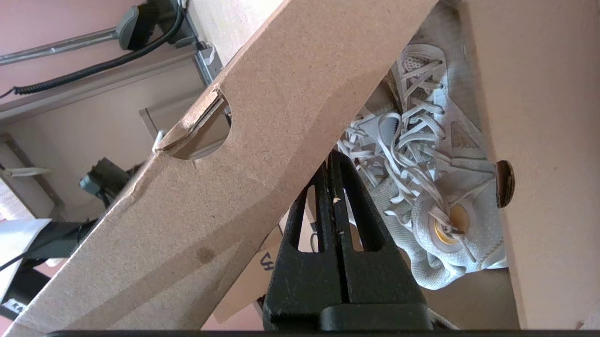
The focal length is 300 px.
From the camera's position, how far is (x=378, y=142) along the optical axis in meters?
0.273

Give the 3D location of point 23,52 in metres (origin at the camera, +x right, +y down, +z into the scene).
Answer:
(-0.654, -0.277, 0.709)

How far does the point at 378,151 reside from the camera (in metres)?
0.277

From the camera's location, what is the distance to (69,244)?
1.538 ft

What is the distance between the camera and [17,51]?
70.6 cm

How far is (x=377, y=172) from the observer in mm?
285

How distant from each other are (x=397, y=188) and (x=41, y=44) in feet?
2.957

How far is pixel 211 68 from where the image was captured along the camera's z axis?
88.7cm

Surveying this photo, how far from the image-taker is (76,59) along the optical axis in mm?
750

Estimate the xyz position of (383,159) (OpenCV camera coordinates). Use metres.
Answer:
(0.076, -0.009, 0.276)

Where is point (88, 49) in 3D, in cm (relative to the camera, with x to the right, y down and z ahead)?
(-53.7, -30.6, 76.1)

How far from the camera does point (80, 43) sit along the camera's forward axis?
754mm

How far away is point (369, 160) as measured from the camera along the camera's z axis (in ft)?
0.940
